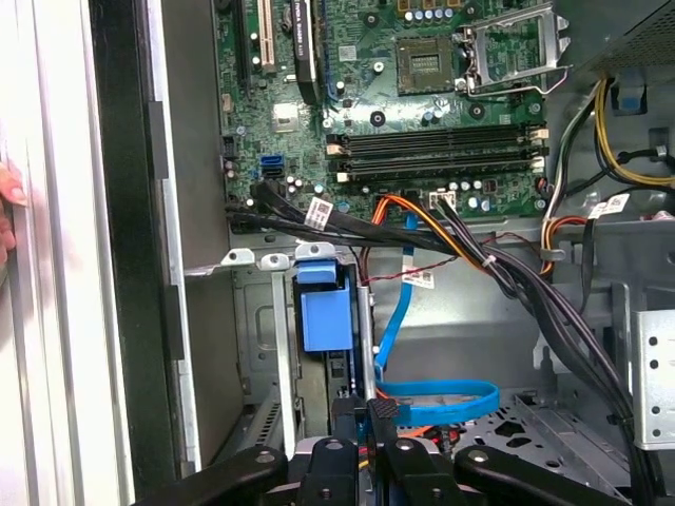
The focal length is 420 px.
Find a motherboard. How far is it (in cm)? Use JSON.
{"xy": [354, 102], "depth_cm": 31.8}
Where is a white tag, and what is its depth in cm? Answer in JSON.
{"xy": [320, 210], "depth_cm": 25.1}
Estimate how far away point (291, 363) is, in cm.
19.3
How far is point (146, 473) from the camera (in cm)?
17.2
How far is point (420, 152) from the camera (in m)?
0.312
